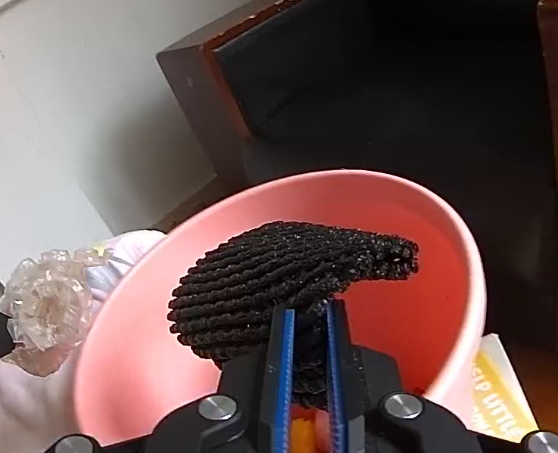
Input: Ranking the surface at [204, 283] and the surface at [96, 175] by distance from the camera, which comes out farther? Tell me briefly.
Output: Looks like the surface at [96, 175].
Input: Need to know if the surface at [122, 333] is further from the camera than the surface at [270, 264]. True or false?
Output: True
Input: How far is the surface at [204, 283] away from the surface at [270, 264] (centimetres)? Tell me briefly.
Output: Somewhere around 3.1 cm.
Input: What depth does the camera see the surface at [306, 292] at (centimetres)? Answer in a sentence.
Output: It's 12.3 cm away.
